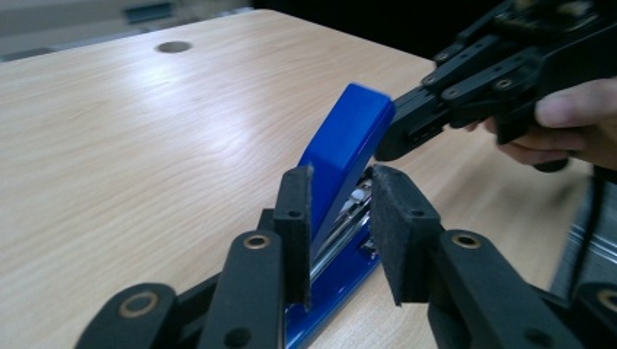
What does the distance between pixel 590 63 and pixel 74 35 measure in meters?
1.499

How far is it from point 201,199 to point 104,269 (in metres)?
0.075

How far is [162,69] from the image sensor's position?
0.408 m

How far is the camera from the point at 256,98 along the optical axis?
35.9 centimetres

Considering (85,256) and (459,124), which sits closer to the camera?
(459,124)

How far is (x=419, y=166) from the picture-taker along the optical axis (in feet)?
0.907

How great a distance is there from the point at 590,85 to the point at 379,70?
30.3 cm

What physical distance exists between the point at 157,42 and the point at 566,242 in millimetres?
546

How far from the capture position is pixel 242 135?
0.302 meters

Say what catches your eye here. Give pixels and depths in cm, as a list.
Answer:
- stapler (342, 154): 13.3 cm

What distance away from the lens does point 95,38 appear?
47.50 inches

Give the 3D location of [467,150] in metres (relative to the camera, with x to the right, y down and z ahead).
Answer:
(0.150, -0.023, 0.297)

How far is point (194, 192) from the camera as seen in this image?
242 millimetres

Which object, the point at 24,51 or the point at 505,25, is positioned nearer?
the point at 505,25

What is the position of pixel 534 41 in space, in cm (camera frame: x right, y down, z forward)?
(11.0, -6.5, 15.3)

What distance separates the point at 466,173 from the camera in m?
0.271

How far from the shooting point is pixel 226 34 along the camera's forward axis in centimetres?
51.6

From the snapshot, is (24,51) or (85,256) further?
(24,51)
